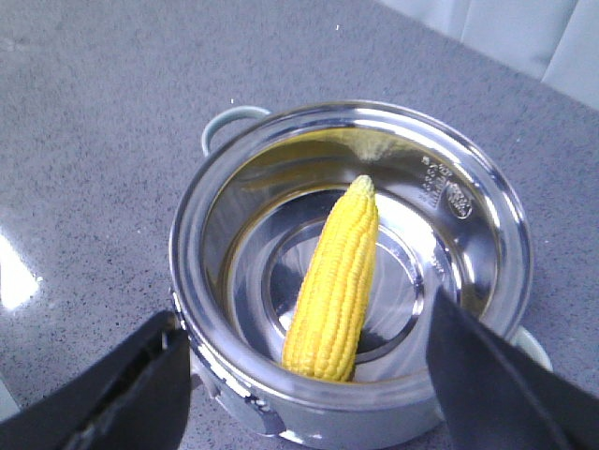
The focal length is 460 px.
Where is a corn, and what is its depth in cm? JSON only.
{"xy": [323, 335], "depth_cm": 30.2}
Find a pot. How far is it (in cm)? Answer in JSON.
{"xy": [256, 203], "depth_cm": 39.1}
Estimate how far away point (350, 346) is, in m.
0.31
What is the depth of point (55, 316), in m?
0.43
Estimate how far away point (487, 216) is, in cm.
32.2
